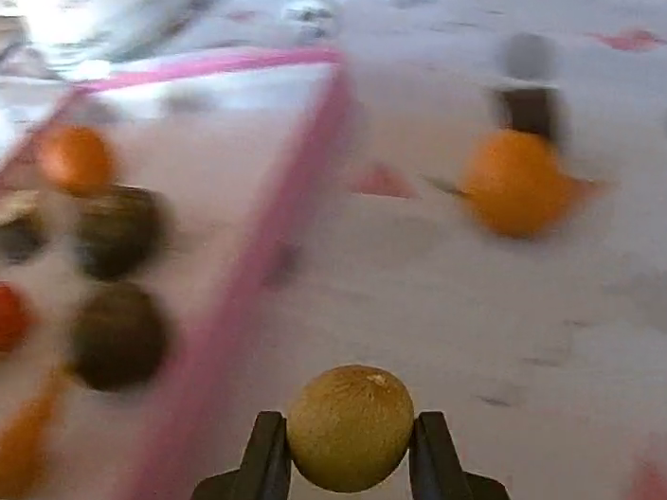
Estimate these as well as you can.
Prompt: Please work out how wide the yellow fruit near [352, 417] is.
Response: 24 mm

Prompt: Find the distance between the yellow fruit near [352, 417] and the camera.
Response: 109 mm

